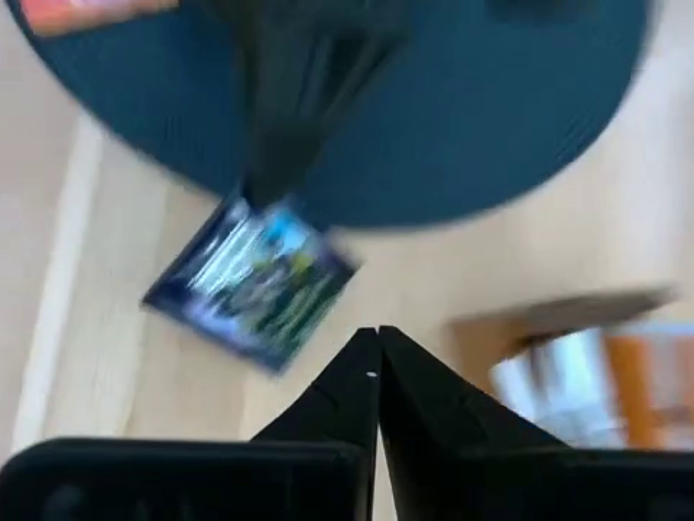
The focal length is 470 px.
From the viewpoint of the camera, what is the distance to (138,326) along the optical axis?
0.21 m

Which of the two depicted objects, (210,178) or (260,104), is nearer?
(260,104)

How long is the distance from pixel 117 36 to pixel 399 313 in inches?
7.54

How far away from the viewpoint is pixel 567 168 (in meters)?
0.28

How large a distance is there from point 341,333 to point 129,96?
152mm

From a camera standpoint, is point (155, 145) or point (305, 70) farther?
point (155, 145)

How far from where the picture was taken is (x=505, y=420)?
6.4cm

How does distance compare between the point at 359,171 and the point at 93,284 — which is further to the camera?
the point at 359,171

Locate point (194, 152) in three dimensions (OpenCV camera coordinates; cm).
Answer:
(-7.3, -5.1, 22.1)

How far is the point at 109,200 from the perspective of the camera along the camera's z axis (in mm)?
210

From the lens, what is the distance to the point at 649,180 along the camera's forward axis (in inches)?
11.39

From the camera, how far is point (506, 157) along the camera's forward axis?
10.38 inches

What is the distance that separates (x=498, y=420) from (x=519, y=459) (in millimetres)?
24

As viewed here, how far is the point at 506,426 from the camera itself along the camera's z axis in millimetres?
62

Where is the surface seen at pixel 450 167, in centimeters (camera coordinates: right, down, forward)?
(5.5, -5.0, 25.4)

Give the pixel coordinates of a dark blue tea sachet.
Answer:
[250,282]

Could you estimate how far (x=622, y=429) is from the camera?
0.581 ft

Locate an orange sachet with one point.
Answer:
[91, 12]

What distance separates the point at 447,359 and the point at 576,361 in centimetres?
7.3
